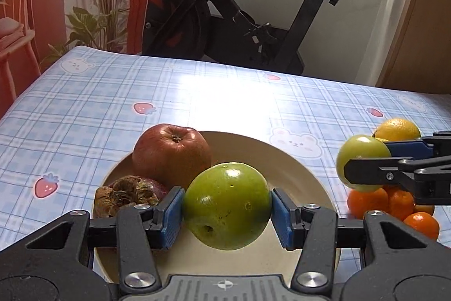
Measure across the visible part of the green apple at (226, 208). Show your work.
Actual size ≈ 4.3 cm
Edges: (226, 162), (226, 249)
Size in pixels = 249 - 162 = 87 px
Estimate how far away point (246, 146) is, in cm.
28.6
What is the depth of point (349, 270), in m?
0.209
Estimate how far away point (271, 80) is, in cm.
46.7
